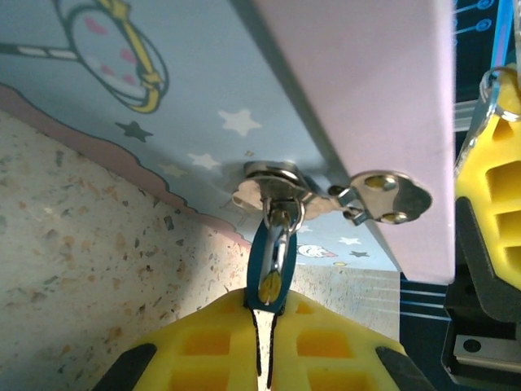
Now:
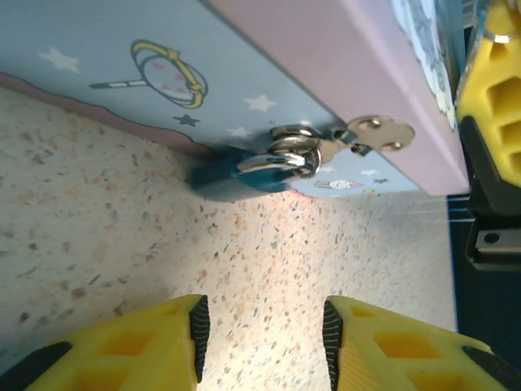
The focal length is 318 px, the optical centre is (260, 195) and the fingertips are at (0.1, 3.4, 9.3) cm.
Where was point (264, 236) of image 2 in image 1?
[211, 295]
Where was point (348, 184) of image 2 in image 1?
[321, 252]
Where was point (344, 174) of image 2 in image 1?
[320, 239]
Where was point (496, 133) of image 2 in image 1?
[493, 222]
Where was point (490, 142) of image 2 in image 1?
[485, 231]
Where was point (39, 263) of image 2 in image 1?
out of view
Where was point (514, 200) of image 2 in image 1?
[510, 305]
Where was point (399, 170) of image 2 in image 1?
[384, 246]
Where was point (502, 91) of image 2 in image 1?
[501, 176]
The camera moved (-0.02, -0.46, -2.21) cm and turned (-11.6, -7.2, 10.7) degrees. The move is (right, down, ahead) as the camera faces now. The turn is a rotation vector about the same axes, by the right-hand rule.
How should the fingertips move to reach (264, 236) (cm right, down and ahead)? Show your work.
Same point in image 1: (211, 295)
Lens distortion: small
With the camera's turn undone = (211, 295) rotated by (11.6, 7.2, -10.7) degrees = (265, 231)
Parallax in y = 231 - 236 = -5 px, too small to triangulate
Depth: about 13.9 cm
Right of the camera = (x - centre x) * depth / focal length = (264 - 260) * 13.9 / 318 = 0.2 cm
Down from the camera = (y - centre y) * depth / focal length = (236 - 195) * 13.9 / 318 = 1.8 cm
Offset = (right, down, depth) - fingertips = (0.2, 1.8, 13.9) - (0.1, 3.4, 9.3) = (0.1, -1.6, 4.6) cm
Between the fingers? no
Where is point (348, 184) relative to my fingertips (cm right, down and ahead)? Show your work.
Same point in image 1: (321, 252)
Lens distortion: small
With the camera's turn undone = (321, 252) rotated by (11.6, 7.2, -10.7) degrees = (366, 172)
Parallax in x = 366 - 348 = 18 px
Pixels from centre = 366 - 260 = 106 px
Depth = (focal length * move right - pixels from centre * move ahead) / parallax = (318 * (-0.02) - 106 * (-2.21)) / 18 = (-6.36 - (-234.26)) / 18 = 227.9 / 18 = 12.7 cm
Right of the camera = (x - centre x) * depth / focal length = (348 - 260) * 12.7 / 318 = 3.5 cm
Down from the camera = (y - centre y) * depth / focal length = (184 - 195) * 12.7 / 318 = -0.4 cm
Offset = (right, down, depth) - fingertips = (3.5, -0.4, 12.7) - (0.1, 3.4, 9.3) = (3.4, -3.8, 3.4) cm
Between the fingers? no
